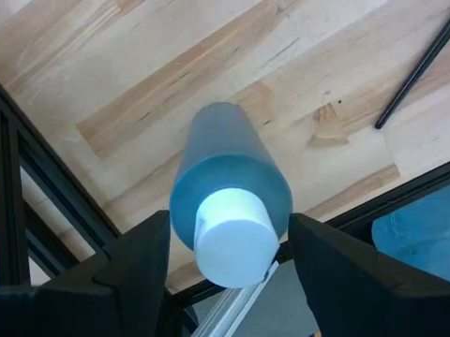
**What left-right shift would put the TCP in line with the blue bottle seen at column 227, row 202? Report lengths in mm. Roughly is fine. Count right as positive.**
-2

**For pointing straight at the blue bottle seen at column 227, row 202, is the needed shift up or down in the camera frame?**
up

